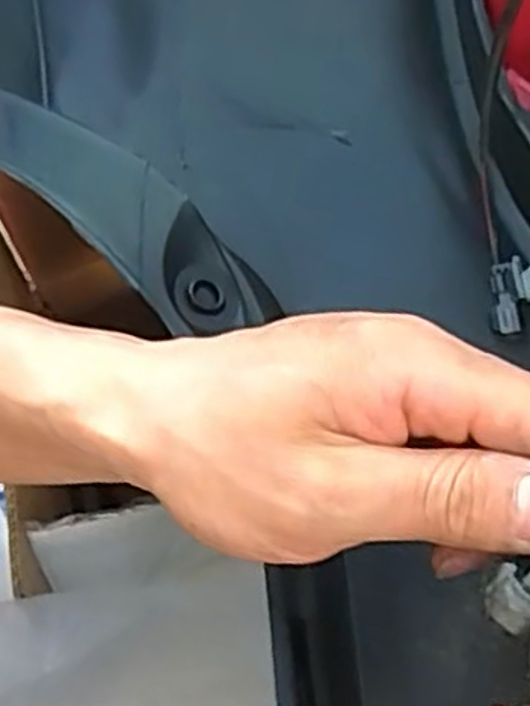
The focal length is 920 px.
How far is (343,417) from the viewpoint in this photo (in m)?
0.237

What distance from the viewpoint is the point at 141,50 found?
0.431m

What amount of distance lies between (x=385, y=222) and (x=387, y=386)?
220mm

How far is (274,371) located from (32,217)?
301 mm

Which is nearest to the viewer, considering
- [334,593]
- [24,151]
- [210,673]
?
[24,151]

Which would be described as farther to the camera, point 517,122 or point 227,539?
point 517,122

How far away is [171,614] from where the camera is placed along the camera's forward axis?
15.50 inches

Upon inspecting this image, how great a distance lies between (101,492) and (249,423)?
18.9 cm

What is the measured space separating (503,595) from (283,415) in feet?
0.229

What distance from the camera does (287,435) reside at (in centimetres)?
23.3

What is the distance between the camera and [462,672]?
0.382 m

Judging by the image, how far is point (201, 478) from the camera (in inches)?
9.66

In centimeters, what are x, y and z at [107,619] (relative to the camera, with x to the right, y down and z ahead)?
(-6.4, 10.8, 38.3)

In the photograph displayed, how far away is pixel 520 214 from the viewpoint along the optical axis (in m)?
0.415

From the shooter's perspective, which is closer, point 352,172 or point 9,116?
point 9,116

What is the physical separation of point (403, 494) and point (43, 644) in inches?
8.08

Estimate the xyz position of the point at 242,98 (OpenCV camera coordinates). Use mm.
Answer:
(-11, -121, 433)

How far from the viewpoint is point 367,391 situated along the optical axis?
9.27 inches

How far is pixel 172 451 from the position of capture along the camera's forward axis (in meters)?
0.250

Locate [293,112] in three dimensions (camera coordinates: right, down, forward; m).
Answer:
(0.014, -0.114, 0.432)

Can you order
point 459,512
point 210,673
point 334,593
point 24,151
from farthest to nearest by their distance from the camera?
point 210,673, point 334,593, point 24,151, point 459,512

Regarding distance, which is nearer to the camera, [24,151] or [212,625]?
[24,151]
